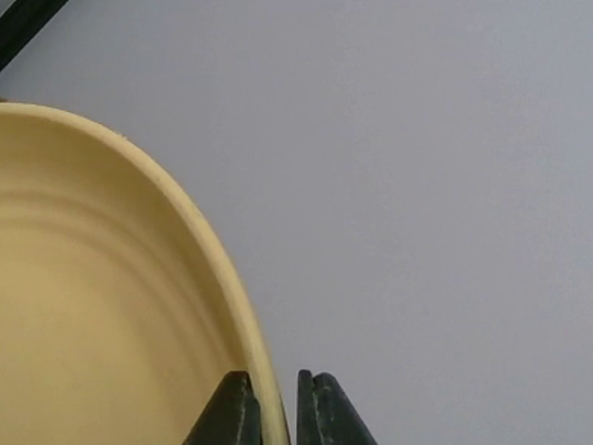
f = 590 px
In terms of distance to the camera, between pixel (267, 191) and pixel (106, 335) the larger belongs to pixel (267, 191).
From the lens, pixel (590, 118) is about 348 mm away.
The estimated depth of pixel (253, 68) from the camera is 480 mm.
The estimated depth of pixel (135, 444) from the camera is 130 mm.
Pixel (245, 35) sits 492 mm from the camera.
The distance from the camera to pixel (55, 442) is 136 mm.
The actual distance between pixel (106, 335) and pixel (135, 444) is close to 26 mm.
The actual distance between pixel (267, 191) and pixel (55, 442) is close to 323 mm.
